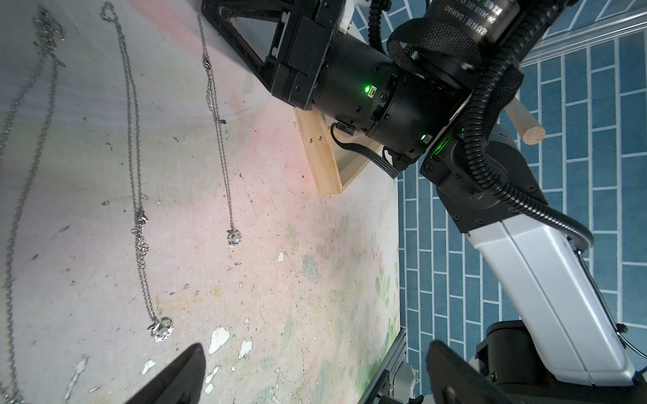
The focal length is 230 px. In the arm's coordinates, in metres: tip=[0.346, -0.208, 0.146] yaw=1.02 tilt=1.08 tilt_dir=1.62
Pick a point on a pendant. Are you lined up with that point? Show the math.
Pendant: pixel (160, 330)
Spot straight below the gripper: (165, 296)
Offset right in the picture ≈ -0.003 m
Offset up in the picture ≈ -0.023 m
Picture right, in the arm's axes = (cos(yaw), sin(yaw)) = (cos(1.02), sin(1.02)) = (0.523, 0.852)
Picture up, in the arm's axes = (-sin(yaw), cos(yaw)) = (-0.852, 0.523)
Move = offset right · picture right + offset up · picture up = -0.003 · (0.523, 0.852) + (-0.023) · (-0.852, 0.523) = (0.018, -0.015) m
Target = tip + move = (0.346, -0.208) + (0.018, -0.015) = (0.364, -0.223) m
Distance to move = √(0.018² + (-0.015)²) = 0.023 m
Lined up (within 0.02 m)? 0.023 ≥ 0.02, so no
